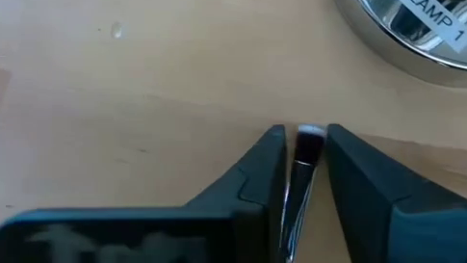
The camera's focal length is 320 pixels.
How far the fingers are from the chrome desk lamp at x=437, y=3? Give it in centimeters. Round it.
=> 6
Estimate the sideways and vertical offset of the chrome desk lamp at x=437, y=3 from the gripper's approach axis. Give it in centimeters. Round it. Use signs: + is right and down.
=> 4, -5
